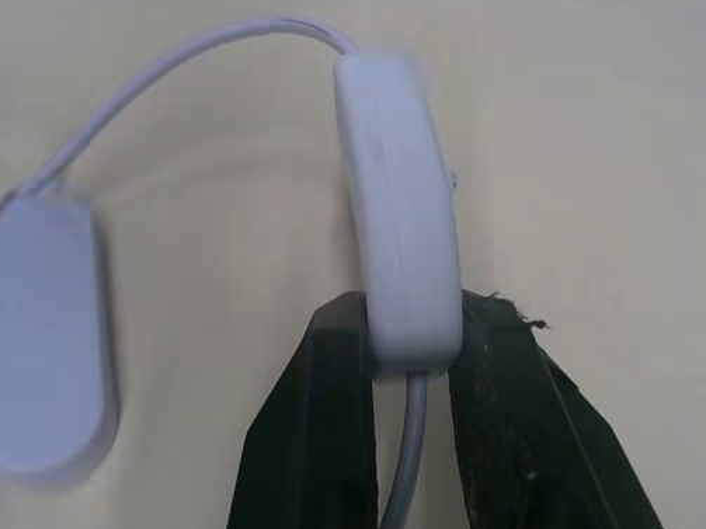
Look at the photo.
1. Depth estimate for the spot at (x=490, y=265), please.
A) 2 cm
B) 13 cm
C) 3 cm
D) 6 cm
B
2. Which one is deeper in the image, the switch at (x=396, y=242) or the spot at (x=277, y=303)?
A) the switch at (x=396, y=242)
B) the spot at (x=277, y=303)
B
3. what depth is the spot at (x=236, y=368) at
A) 6 cm
B) 25 cm
C) 3 cm
D) 13 cm
D
4. hey which is further back, the spot at (x=41, y=206) or the spot at (x=143, y=503)
A) the spot at (x=143, y=503)
B) the spot at (x=41, y=206)
B
